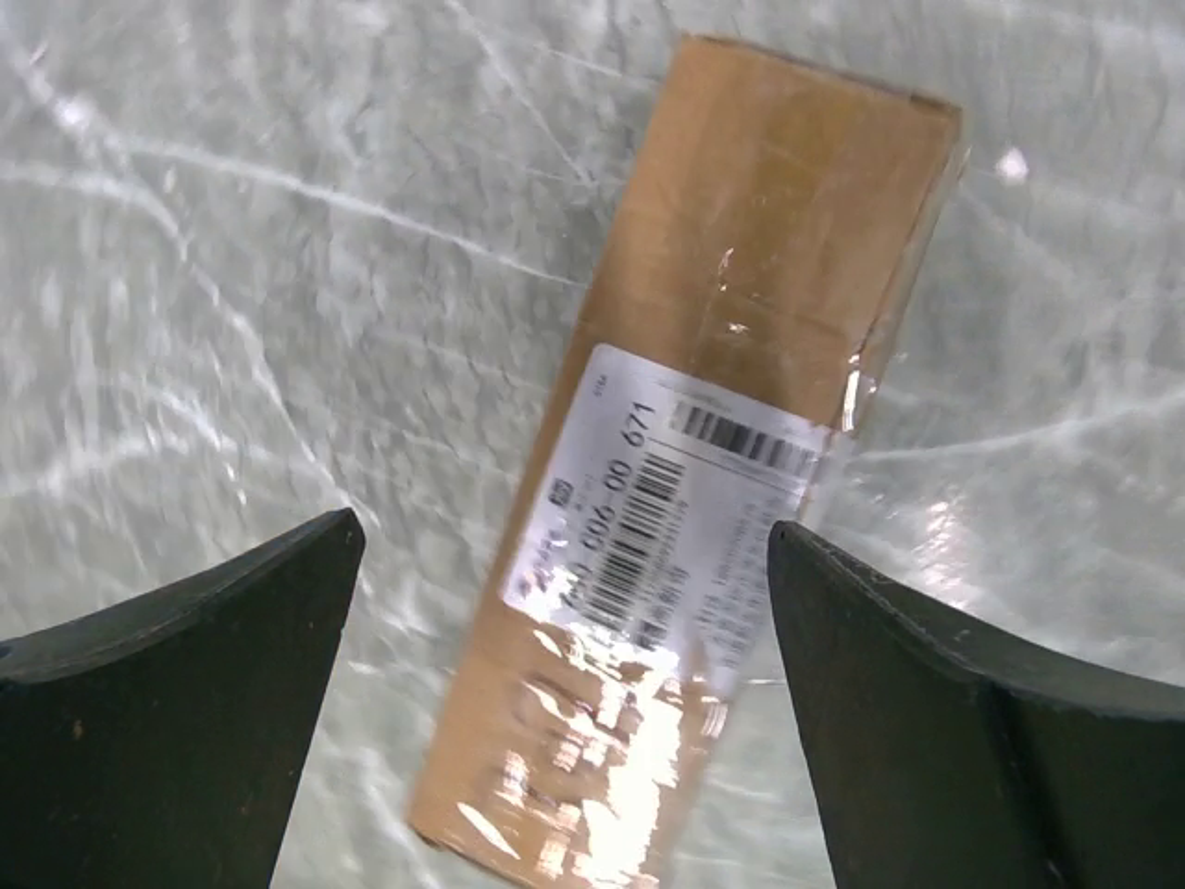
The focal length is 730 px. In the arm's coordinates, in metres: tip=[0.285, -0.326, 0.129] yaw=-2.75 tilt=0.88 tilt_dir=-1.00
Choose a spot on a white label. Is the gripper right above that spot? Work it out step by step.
White label: at (673, 476)
Spot straight below the gripper: (603, 514)
Error right in the image ~ 0.018 m
Error up in the image ~ 0.010 m
Image right, in the arm's axes = (cos(yaw), sin(yaw)) = (cos(-2.75), sin(-2.75)) = (-0.924, -0.382)
Image up, in the arm's axes = (-sin(yaw), cos(yaw)) = (0.382, -0.924)
Move = error right * image right + error up * image up = 0.018 * (-0.924, -0.382) + 0.010 * (0.382, -0.924) = (-0.013, -0.016) m
Target = tip + move = (0.285, -0.326) + (-0.013, -0.016) = (0.272, -0.342) m
Length of the move = sqrt((-0.013)**2 + (-0.016)**2) = 0.021 m
Lined up (within 0.02 m)? 0.021 >= 0.02, so no
